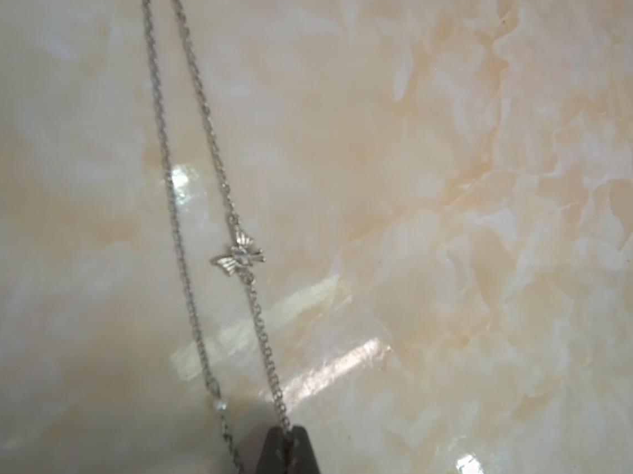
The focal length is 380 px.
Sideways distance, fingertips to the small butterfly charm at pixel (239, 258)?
left: 1.3 cm
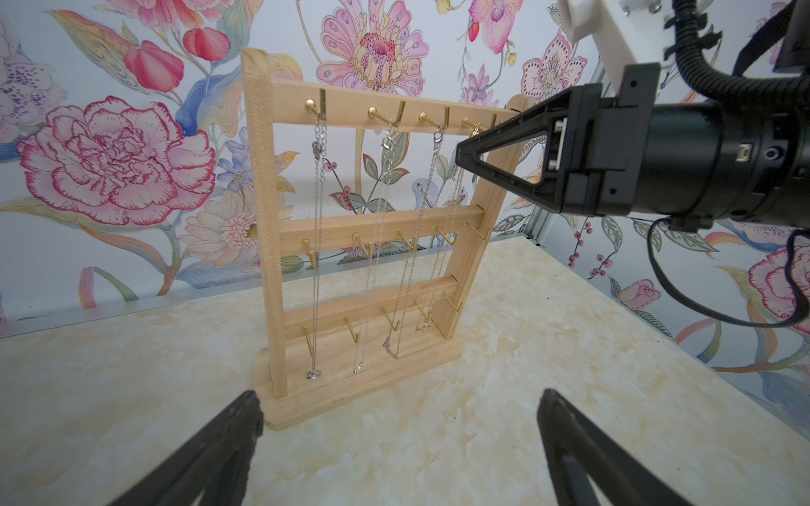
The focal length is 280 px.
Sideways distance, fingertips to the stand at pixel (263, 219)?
left: 8.9 cm
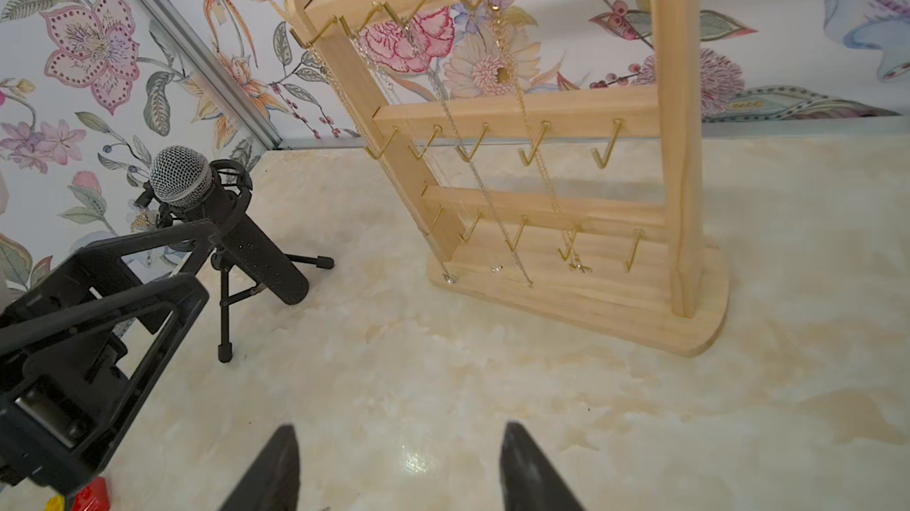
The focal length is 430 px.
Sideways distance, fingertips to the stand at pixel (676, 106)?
right: 12.6 cm
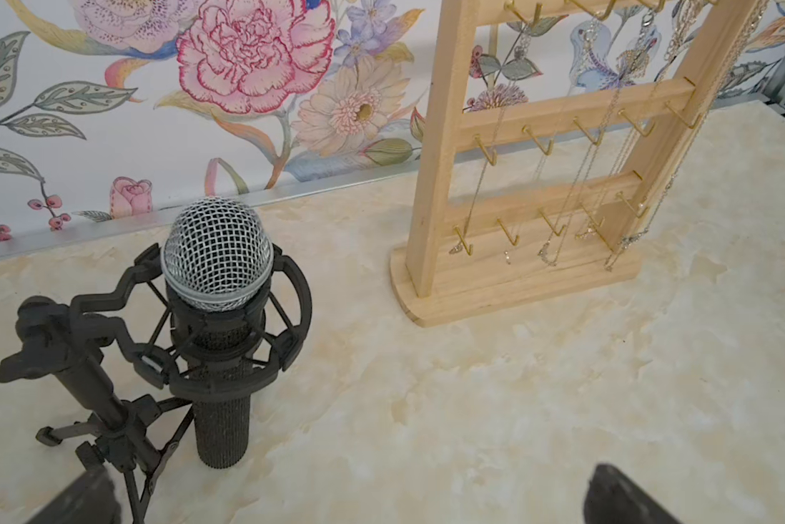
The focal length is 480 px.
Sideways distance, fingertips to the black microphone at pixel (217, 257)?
left: 6.0 cm
